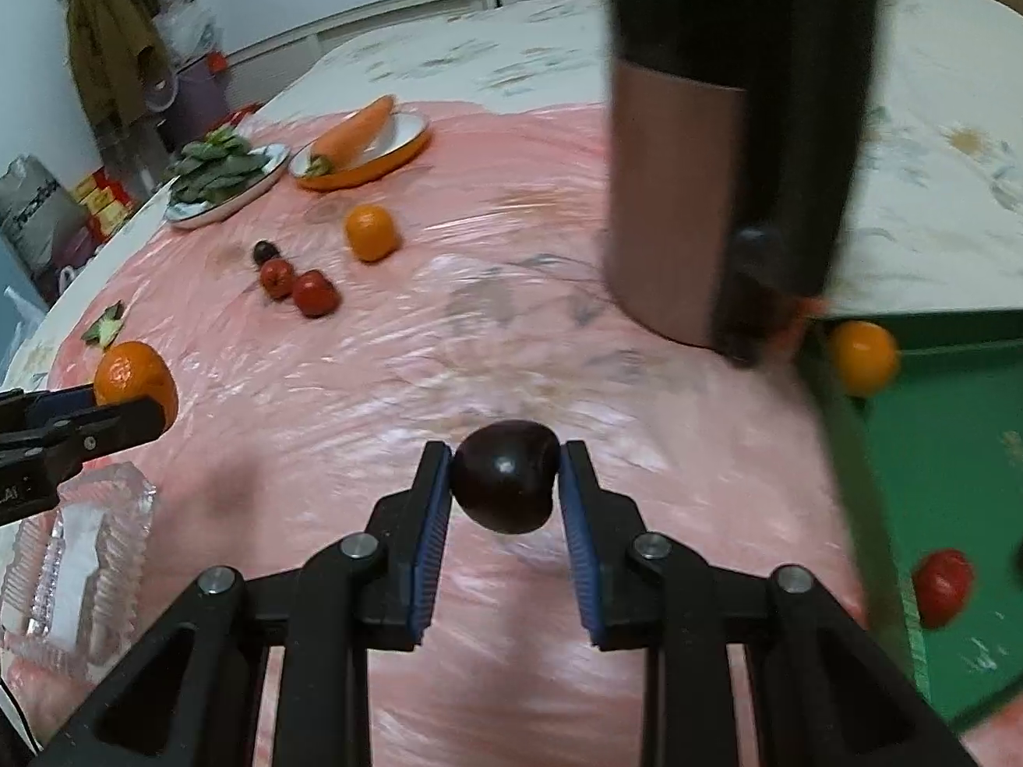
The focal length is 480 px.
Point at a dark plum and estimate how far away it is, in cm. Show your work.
Pixel: (506, 486)
Endpoints: (450, 467), (555, 483)
Apparent size = sqrt((555 - 450)^2 + (483 - 467)^2) = 106 px
Actual size ≈ 2.5 cm
Depth = focal length * actual size / apparent size = 480 * 2.5 / 106 = 11.3 cm
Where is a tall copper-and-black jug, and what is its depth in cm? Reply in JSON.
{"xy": [682, 135], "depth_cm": 19.6}
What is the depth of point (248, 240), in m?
0.416
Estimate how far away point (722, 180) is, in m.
0.198
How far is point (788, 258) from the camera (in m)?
0.157
